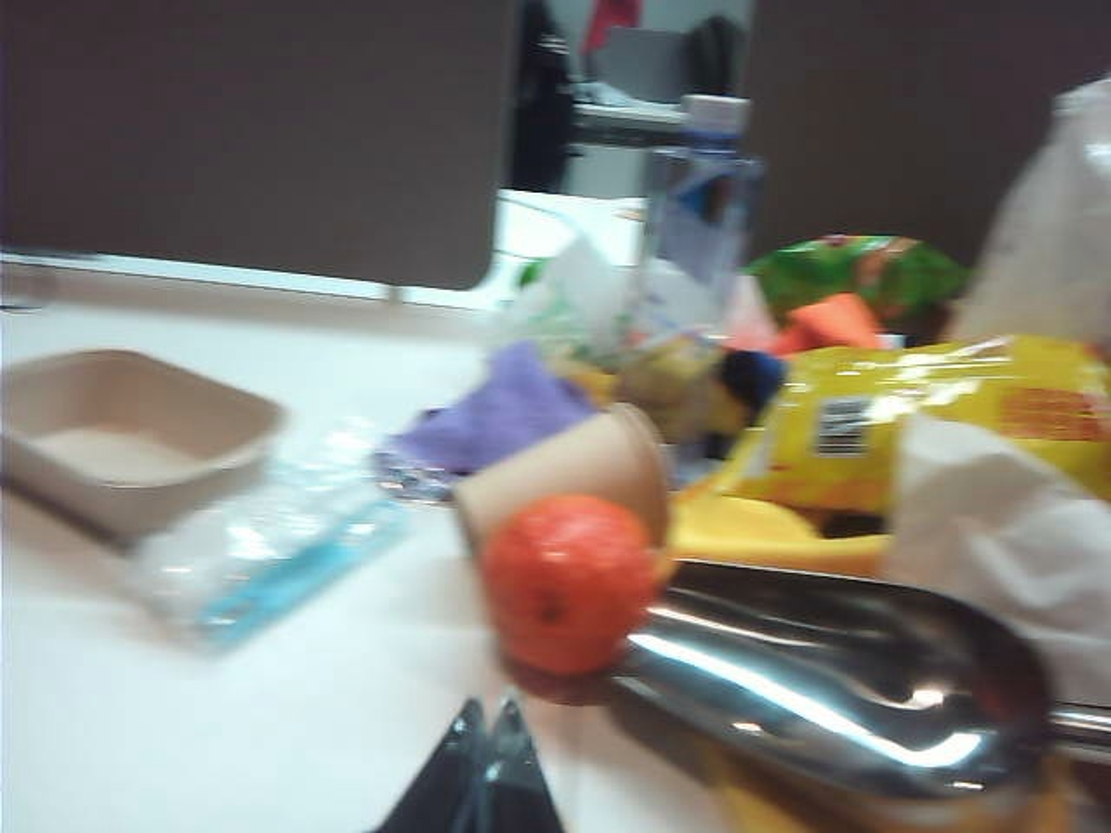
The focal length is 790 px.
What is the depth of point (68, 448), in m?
0.49
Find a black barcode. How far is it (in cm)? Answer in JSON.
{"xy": [842, 426], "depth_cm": 41.4}
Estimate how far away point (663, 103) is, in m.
3.88
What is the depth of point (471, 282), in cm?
79.2
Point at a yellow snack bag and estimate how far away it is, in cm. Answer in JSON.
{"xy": [920, 419], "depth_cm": 38.6}
